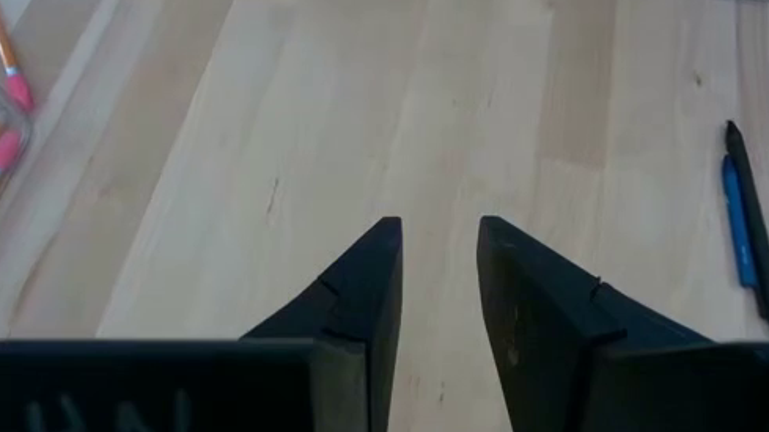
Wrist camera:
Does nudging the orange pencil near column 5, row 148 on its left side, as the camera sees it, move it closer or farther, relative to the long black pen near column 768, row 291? Closer
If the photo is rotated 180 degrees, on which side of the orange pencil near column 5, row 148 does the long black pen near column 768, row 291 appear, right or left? Left
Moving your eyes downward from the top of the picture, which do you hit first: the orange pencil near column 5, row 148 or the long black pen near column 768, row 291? The orange pencil
